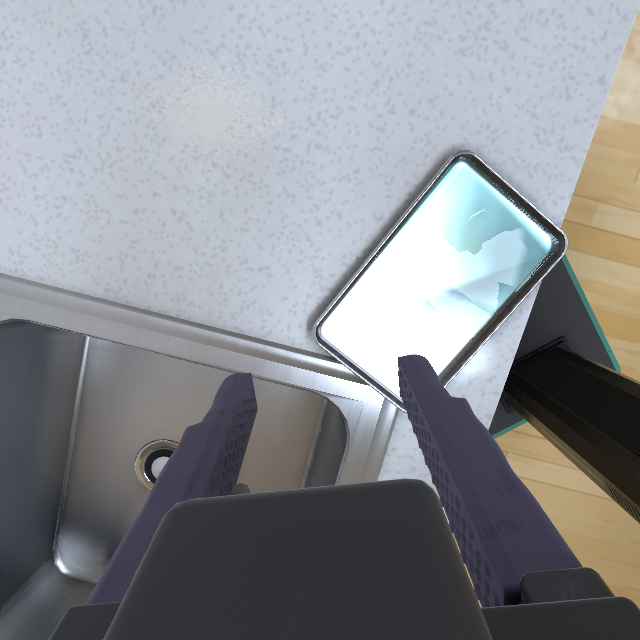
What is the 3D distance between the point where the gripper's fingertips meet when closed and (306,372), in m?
0.235

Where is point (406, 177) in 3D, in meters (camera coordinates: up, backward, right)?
(0.125, -0.367, 0.076)

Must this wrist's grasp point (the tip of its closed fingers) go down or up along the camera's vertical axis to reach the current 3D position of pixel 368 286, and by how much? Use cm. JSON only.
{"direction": "up", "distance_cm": 5.6}

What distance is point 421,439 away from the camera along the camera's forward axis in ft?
0.424

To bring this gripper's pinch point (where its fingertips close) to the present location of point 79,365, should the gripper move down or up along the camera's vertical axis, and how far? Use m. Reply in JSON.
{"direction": "down", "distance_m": 0.038}

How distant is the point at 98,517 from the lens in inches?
24.75

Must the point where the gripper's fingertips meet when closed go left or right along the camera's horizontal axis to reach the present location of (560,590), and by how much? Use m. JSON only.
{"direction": "right", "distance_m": 0.034}

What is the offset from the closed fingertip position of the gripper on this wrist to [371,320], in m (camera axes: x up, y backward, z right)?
(0.025, -0.219, 0.045)

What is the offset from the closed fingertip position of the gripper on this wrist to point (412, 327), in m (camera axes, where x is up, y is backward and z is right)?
(0.018, -0.220, 0.083)

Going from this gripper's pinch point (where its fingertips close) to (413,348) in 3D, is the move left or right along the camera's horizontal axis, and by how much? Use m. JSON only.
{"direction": "right", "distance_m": 0.084}

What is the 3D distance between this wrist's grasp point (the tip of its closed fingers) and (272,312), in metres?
0.233

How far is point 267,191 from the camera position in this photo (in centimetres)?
37.2

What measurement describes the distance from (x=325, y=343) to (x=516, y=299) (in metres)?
0.175

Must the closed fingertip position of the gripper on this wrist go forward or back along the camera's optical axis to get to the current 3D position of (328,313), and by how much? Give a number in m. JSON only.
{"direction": "forward", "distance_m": 0.217}

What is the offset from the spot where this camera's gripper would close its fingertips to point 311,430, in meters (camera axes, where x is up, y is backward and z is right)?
(-0.132, -0.429, -0.015)

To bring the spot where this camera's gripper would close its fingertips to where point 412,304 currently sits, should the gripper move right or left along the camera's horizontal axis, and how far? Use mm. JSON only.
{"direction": "right", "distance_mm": 82}

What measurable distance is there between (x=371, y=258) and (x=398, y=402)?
0.138 meters

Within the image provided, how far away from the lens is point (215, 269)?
38.6 centimetres

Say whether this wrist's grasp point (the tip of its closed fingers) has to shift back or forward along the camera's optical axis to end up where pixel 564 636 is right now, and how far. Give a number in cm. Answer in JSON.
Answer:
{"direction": "back", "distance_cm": 11.7}

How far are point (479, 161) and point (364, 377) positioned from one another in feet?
0.686
